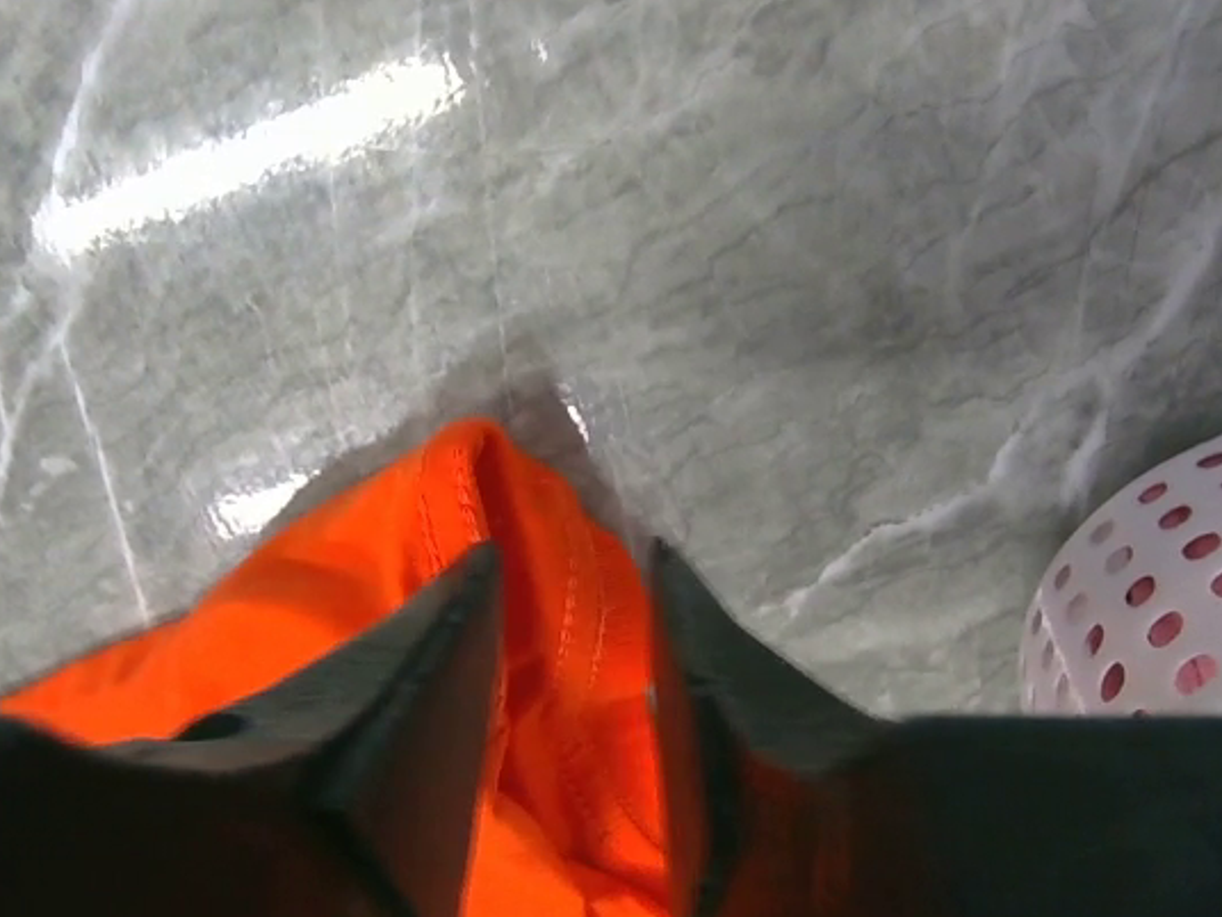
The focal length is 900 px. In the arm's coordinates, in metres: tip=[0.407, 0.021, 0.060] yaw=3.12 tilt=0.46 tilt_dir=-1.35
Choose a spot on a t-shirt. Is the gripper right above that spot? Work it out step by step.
T-shirt: at (552, 664)
Going straight down, the gripper lands at: (606, 447)
Error right in the picture ≈ -0.010 m
Error up in the picture ≈ -0.045 m
Picture right, in the arm's axes = (cos(yaw), sin(yaw)) = (cos(3.12), sin(3.12)) = (-1.000, 0.022)
Picture up, in the arm's axes = (-sin(yaw), cos(yaw)) = (-0.022, -1.000)
Move = error right × picture right + error up × picture up = -0.010 × (-1.000, 0.022) + (-0.045) × (-0.022, -1.000) = (0.011, 0.045) m
Goal = tip + move = (0.407, 0.021) + (0.011, 0.045) = (0.418, 0.066) m
Distance to move = √(0.011² + 0.045²) = 0.046 m
Lined up (within 0.02 m)? 0.046 ≥ 0.02, so no
